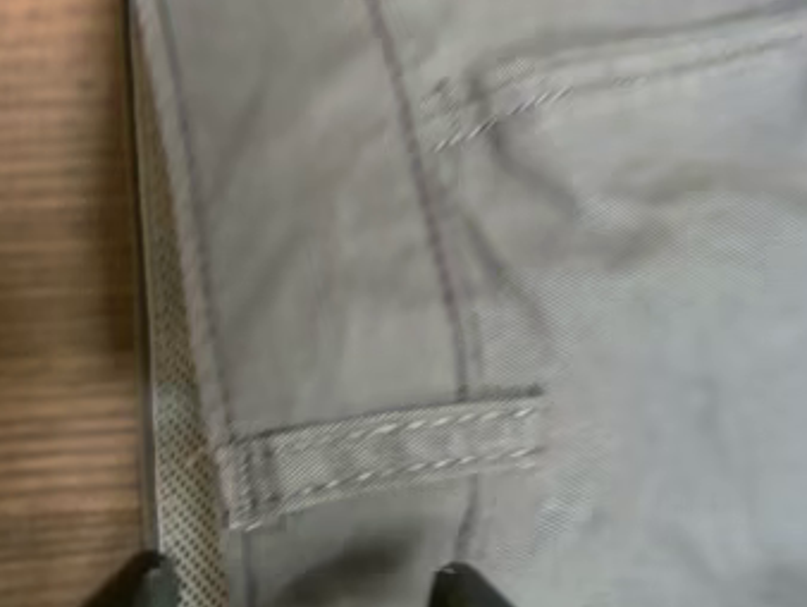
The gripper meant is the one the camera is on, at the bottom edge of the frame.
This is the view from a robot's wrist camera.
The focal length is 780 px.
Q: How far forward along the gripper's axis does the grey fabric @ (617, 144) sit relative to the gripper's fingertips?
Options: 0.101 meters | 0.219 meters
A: 0.101 meters
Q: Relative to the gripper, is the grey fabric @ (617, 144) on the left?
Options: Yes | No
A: No
